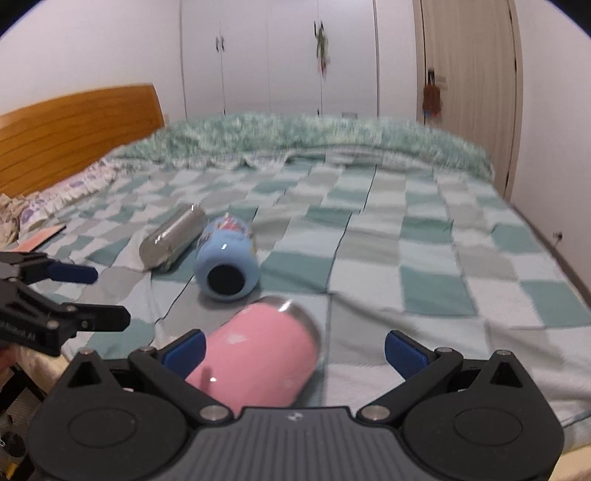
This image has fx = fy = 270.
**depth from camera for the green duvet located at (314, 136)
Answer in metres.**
~0.959 m

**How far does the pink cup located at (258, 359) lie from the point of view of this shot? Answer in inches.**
~6.6 in

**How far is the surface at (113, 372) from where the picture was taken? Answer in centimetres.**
~7.4 cm

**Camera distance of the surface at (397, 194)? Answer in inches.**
~26.2 in

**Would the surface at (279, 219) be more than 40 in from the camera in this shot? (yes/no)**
No

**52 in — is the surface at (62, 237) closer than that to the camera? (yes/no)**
Yes

